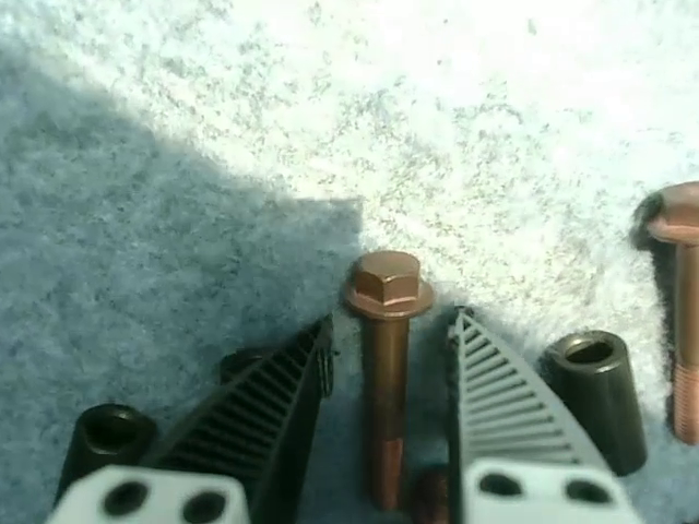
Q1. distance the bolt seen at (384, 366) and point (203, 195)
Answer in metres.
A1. 0.058 metres

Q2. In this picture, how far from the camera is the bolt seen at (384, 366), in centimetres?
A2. 11.8 centimetres

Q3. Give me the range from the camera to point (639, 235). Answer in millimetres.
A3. 123 millimetres

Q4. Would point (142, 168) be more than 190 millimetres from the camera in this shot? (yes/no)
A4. No

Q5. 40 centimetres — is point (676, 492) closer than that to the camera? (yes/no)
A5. Yes

